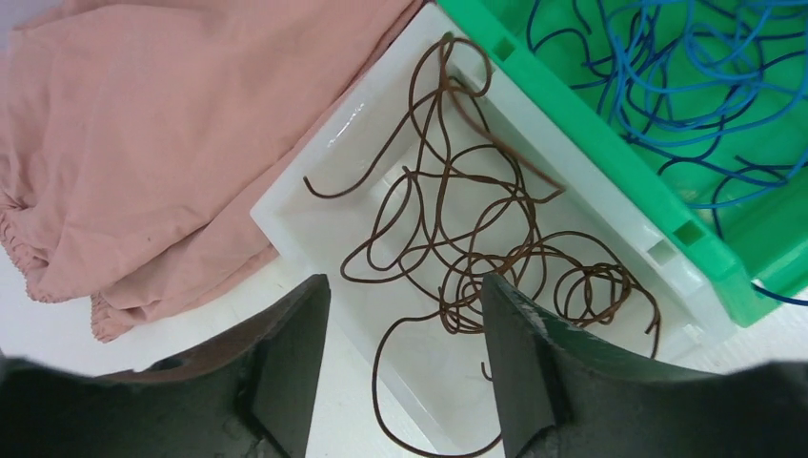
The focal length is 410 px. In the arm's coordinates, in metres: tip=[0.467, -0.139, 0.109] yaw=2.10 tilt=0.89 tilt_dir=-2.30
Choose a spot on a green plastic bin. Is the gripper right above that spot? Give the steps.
Green plastic bin: at (761, 250)
Spot straight below the gripper: (461, 256)
Gap right in the image ≈ 0.127 m
Gap up in the image ≈ 0.009 m
Image right, in the arm's axes = (cos(yaw), sin(yaw)) = (cos(2.10), sin(2.10)) = (-0.505, 0.863)
Image up, in the arm's axes = (-sin(yaw), cos(yaw)) = (-0.863, -0.505)
Move = gap right · image right + gap up · image up = 0.127 · (-0.505, 0.863) + 0.009 · (-0.863, -0.505) = (-0.072, 0.105) m
Goal = tip + move = (0.467, -0.139) + (-0.072, 0.105) = (0.395, -0.034) m
Distance to move = √((-0.072)² + 0.105²) = 0.127 m
Lined up (within 0.02 m)? 0.127 ≥ 0.02, so no
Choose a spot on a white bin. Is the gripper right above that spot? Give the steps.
White bin: at (315, 228)
Spot straight below the gripper: (461, 256)
Gap right in the image ≈ -0.059 m
Gap up in the image ≈ 0.017 m
Image right, in the arm's axes = (cos(yaw), sin(yaw)) = (cos(2.10), sin(2.10)) = (-0.505, 0.863)
Image up, in the arm's axes = (-sin(yaw), cos(yaw)) = (-0.863, -0.505)
Move = gap right · image right + gap up · image up = -0.059 · (-0.505, 0.863) + 0.017 · (-0.863, -0.505) = (0.015, -0.060) m
Goal = tip + move = (0.467, -0.139) + (0.015, -0.060) = (0.482, -0.199) m
Distance to move = √(0.015² + (-0.060)²) = 0.062 m
Lined up (within 0.02 m)? 0.062 ≥ 0.02, so no
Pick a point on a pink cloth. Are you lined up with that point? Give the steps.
Pink cloth: at (167, 95)
Spot straight below the gripper: (461, 256)
Gap right in the image ≈ -0.181 m
Gap up in the image ≈ 0.099 m
Image right, in the arm's axes = (cos(yaw), sin(yaw)) = (cos(2.10), sin(2.10)) = (-0.505, 0.863)
Image up, in the arm's axes = (-sin(yaw), cos(yaw)) = (-0.863, -0.505)
Move = gap right · image right + gap up · image up = -0.181 · (-0.505, 0.863) + 0.099 · (-0.863, -0.505) = (0.006, -0.206) m
Goal = tip + move = (0.467, -0.139) + (0.006, -0.206) = (0.473, -0.345) m
Distance to move = √(0.006² + (-0.206)²) = 0.206 m
Lined up (within 0.02 m)? 0.206 ≥ 0.02, so no
